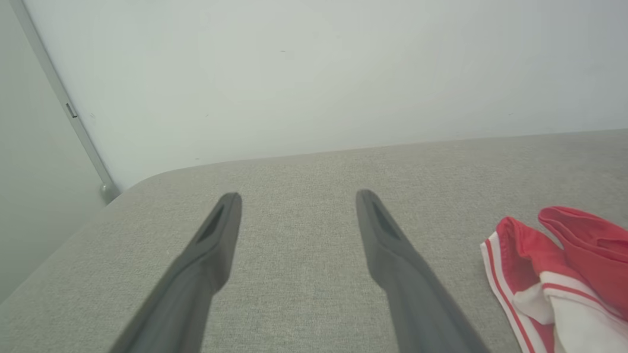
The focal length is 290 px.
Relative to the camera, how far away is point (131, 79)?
675 mm

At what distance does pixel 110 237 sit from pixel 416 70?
619mm

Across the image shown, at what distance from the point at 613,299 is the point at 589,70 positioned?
25.59 inches

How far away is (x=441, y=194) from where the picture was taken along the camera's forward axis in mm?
341

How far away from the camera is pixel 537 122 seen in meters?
0.644

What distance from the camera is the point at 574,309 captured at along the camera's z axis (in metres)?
0.169

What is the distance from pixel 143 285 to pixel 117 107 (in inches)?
23.96

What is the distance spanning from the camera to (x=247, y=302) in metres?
0.245

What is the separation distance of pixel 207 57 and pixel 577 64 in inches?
30.96

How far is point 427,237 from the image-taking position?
0.928 feet

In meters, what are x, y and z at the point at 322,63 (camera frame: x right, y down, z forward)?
(0.020, -0.243, 0.624)

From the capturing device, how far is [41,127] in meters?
0.635

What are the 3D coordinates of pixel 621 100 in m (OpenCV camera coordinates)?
(0.679, -0.168, 0.605)

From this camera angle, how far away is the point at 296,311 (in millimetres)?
234

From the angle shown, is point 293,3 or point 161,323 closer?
point 161,323

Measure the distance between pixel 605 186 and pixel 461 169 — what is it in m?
0.151

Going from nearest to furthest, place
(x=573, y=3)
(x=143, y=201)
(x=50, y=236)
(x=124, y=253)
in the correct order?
(x=124, y=253), (x=143, y=201), (x=573, y=3), (x=50, y=236)

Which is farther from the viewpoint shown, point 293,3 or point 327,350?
point 293,3

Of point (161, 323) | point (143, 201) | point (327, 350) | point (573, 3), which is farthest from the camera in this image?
point (573, 3)

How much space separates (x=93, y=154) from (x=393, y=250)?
3.027ft

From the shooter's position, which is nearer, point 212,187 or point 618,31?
point 212,187

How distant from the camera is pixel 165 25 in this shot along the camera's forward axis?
0.614 meters

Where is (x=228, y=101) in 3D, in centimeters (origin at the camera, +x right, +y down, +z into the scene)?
(-19.9, -17.8, 68.1)
